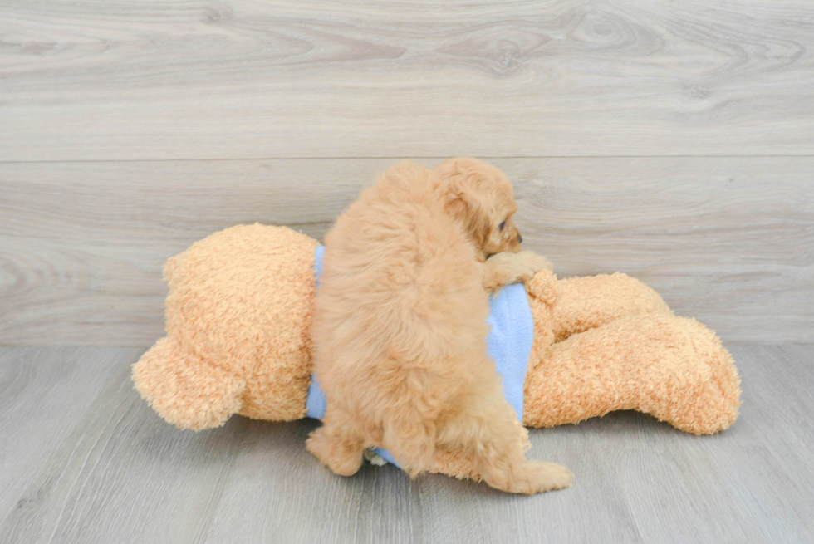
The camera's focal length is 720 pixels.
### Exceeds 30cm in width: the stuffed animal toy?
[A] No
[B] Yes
[A] No

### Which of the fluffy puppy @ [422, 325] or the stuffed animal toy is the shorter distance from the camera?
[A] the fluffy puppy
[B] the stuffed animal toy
[A] the fluffy puppy

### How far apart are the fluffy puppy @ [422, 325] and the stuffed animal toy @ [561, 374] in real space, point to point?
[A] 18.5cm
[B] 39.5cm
[A] 18.5cm

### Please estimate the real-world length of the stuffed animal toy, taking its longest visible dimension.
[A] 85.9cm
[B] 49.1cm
[B] 49.1cm

